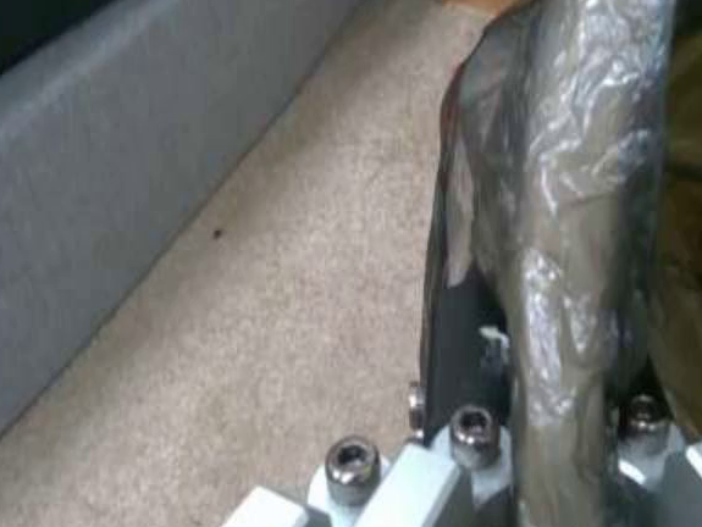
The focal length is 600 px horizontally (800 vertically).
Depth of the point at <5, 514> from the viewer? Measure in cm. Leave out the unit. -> 51
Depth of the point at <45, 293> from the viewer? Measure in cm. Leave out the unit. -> 53
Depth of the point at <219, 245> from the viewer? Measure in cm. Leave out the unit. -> 64
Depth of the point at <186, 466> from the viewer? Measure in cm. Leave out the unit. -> 50
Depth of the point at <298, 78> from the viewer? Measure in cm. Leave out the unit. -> 76
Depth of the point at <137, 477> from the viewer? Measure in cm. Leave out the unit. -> 51
